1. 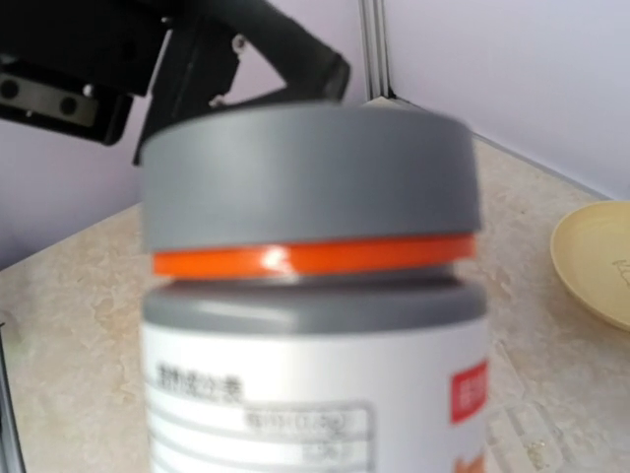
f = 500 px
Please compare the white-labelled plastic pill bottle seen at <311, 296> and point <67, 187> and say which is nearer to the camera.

the white-labelled plastic pill bottle seen at <311, 296>

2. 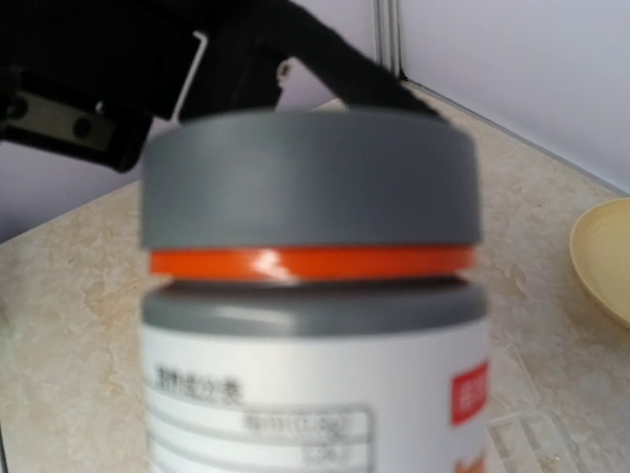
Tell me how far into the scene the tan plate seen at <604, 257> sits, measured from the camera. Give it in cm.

47.2cm

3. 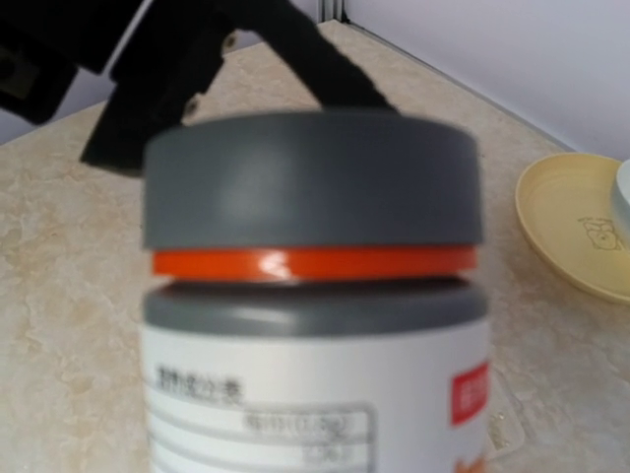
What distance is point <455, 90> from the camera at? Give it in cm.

64.1cm

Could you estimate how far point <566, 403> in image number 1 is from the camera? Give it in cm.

38.8cm

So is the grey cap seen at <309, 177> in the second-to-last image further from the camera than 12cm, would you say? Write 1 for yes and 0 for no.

0

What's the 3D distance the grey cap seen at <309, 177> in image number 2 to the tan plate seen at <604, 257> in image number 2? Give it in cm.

51.9cm

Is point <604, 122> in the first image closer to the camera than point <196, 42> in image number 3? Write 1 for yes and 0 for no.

0

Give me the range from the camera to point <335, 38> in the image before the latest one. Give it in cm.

11.0cm

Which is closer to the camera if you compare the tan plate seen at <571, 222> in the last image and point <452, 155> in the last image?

point <452, 155> in the last image

